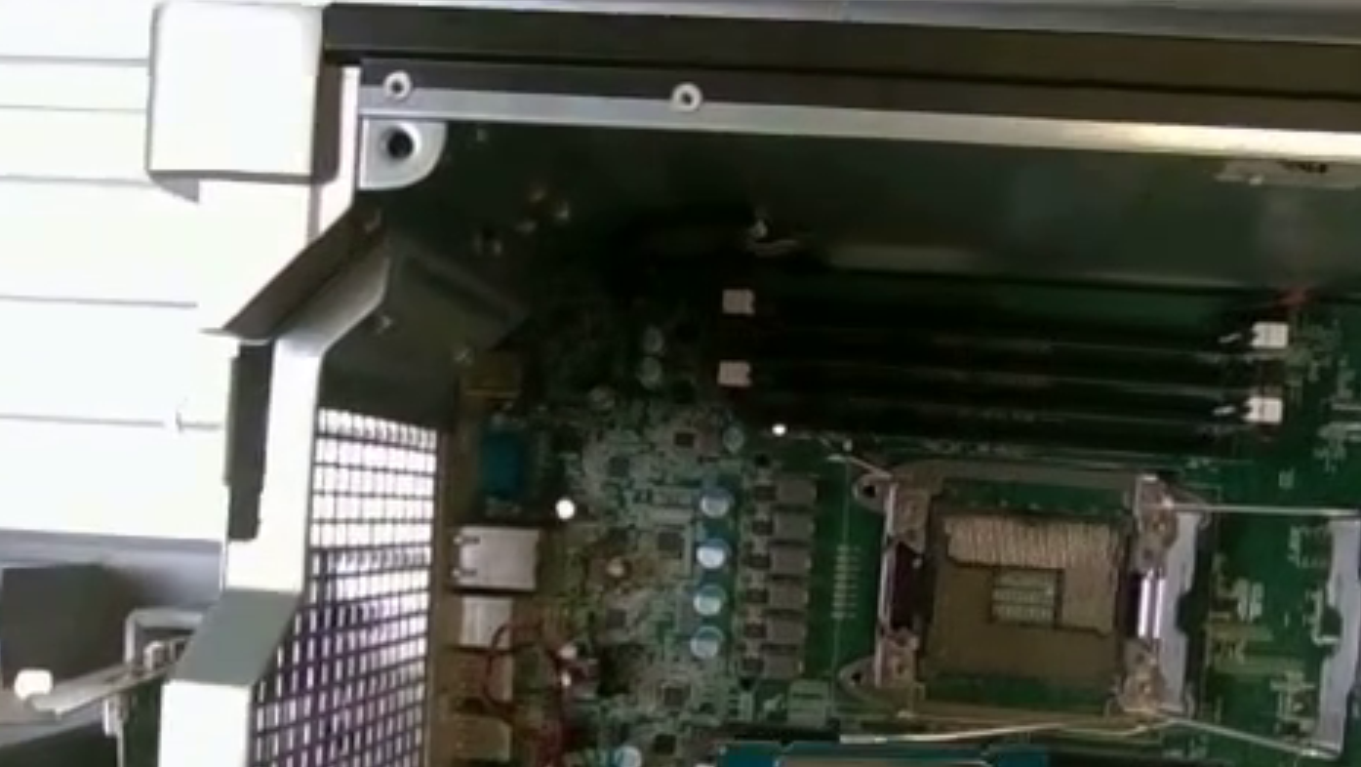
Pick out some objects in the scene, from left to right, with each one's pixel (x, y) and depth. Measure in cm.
1. black memory slot: [908, 376], 34.2 cm
2. black memory slot: [1002, 346], 34.0 cm
3. black memory slot: [1122, 434], 33.8 cm
4. black memory slot: [1180, 323], 33.6 cm

